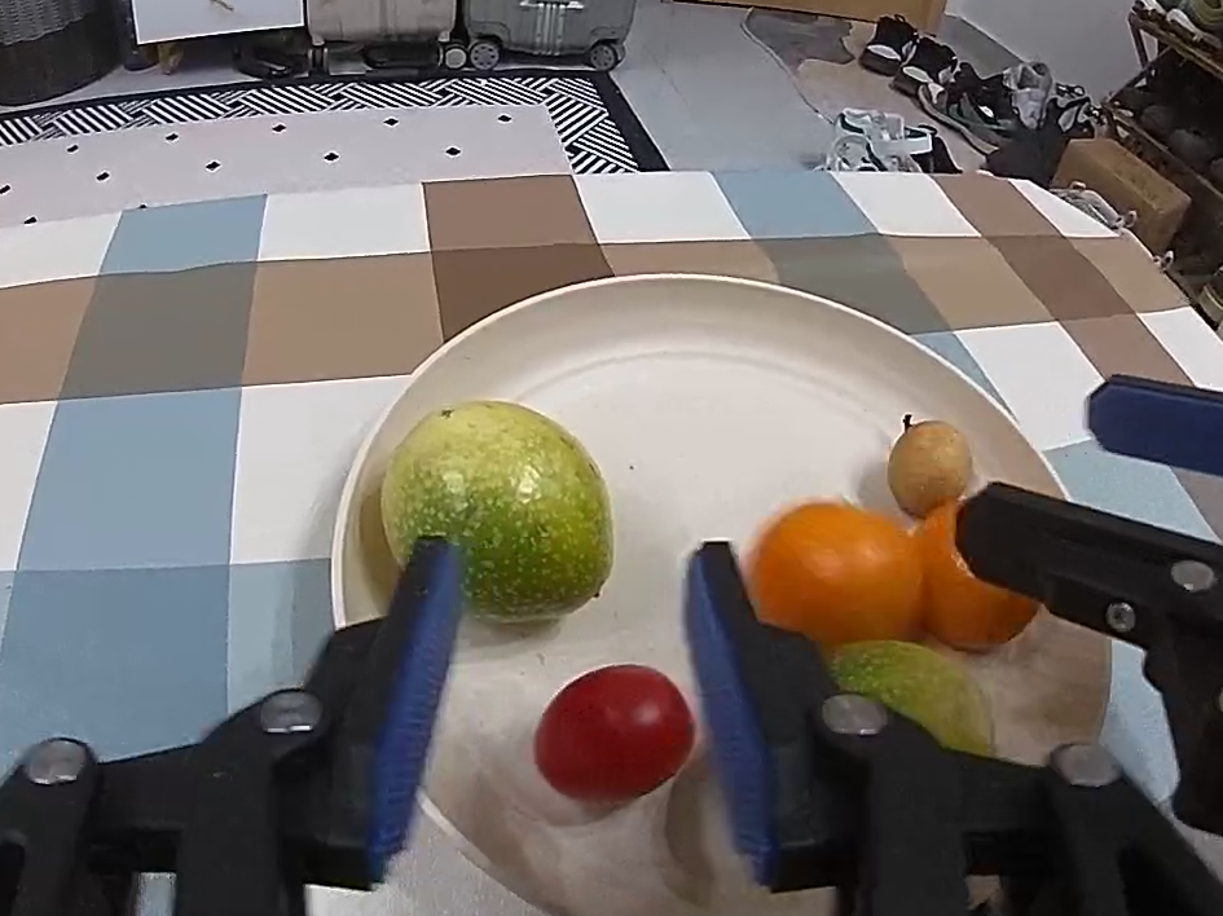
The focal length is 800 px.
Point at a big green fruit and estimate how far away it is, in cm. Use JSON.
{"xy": [498, 509], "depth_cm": 17.8}
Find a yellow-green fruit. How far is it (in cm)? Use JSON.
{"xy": [919, 690], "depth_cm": 14.3}
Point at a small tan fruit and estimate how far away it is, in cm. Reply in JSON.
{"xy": [928, 466], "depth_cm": 22.9}
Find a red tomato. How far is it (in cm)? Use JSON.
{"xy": [615, 731], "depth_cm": 14.5}
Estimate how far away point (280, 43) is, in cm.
159.8
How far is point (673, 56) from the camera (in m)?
1.894
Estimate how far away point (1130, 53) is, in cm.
162.5
